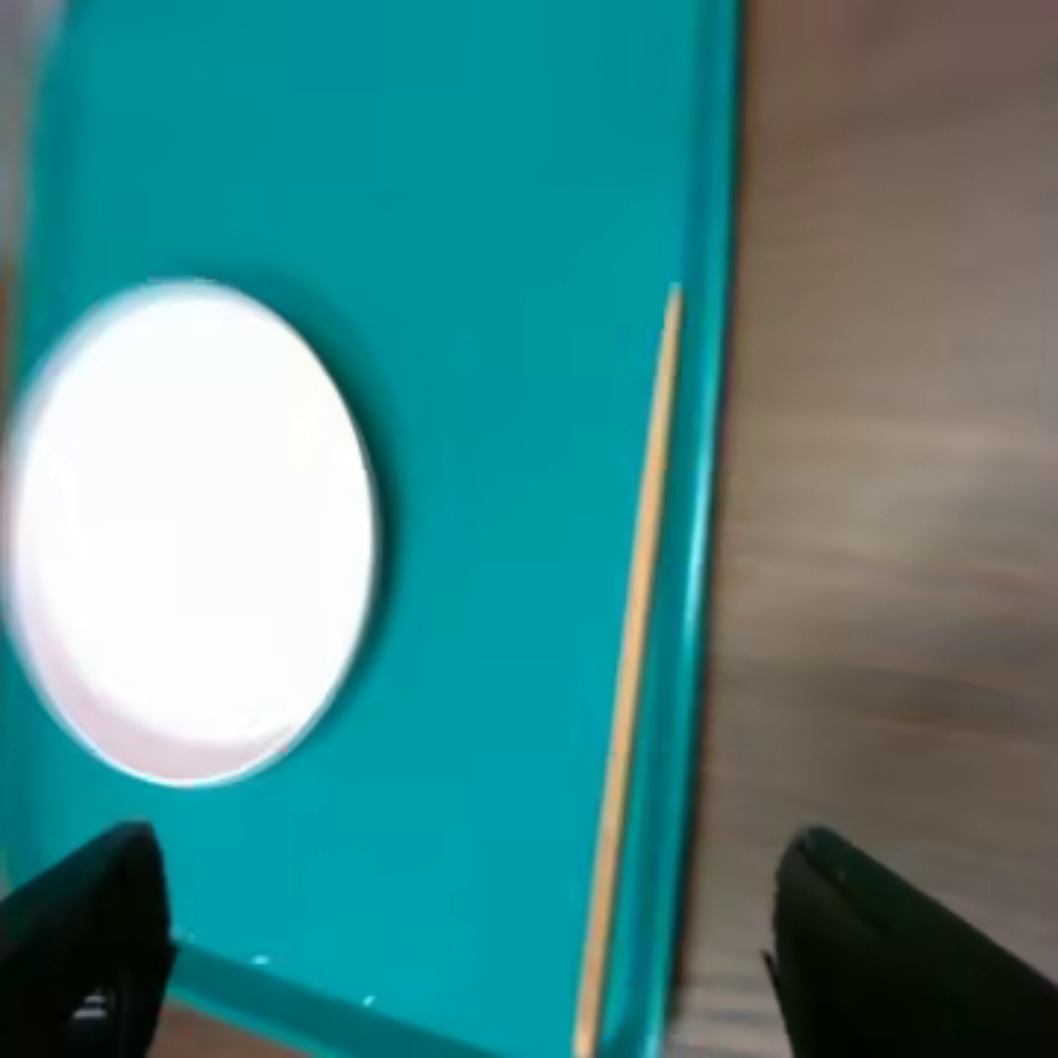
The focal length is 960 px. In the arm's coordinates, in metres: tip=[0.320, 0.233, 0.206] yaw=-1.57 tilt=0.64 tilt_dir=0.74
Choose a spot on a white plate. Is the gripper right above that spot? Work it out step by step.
White plate: at (189, 533)
Spot straight below the gripper: (785, 665)
Gap right in the image ~ -0.222 m
Gap up in the image ~ 0.039 m
Image right, in the arm's axes = (cos(yaw), sin(yaw)) = (cos(-1.57), sin(-1.57)) = (0.001, -1.000)
Image up, in the arm's axes = (-sin(yaw), cos(yaw)) = (1.000, 0.001)
Move = gap right * image right + gap up * image up = -0.222 * (0.001, -1.000) + 0.039 * (1.000, 0.001) = (0.039, 0.222) m
Goal = tip + move = (0.320, 0.233) + (0.039, 0.222) = (0.359, 0.455) m
Distance to move = sqrt(0.039**2 + 0.222**2) = 0.225 m
Lined up (within 0.02 m)? 0.225 >= 0.02, so no
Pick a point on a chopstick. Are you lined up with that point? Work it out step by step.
Chopstick: at (630, 677)
Spot straight below the gripper: (785, 665)
Gap right in the image ~ -0.045 m
Gap up in the image ~ -0.006 m
Image right, in the arm's axes = (cos(yaw), sin(yaw)) = (cos(-1.57), sin(-1.57)) = (0.001, -1.000)
Image up, in the arm's axes = (-sin(yaw), cos(yaw)) = (1.000, 0.001)
Move = gap right * image right + gap up * image up = -0.045 * (0.001, -1.000) + (-0.006) * (1.000, 0.001) = (-0.006, 0.045) m
Goal = tip + move = (0.320, 0.233) + (-0.006, 0.045) = (0.314, 0.278) m
Distance to move = sqrt((-0.006)**2 + 0.045**2) = 0.045 m
Lined up (within 0.02 m)? 0.045 >= 0.02, so no
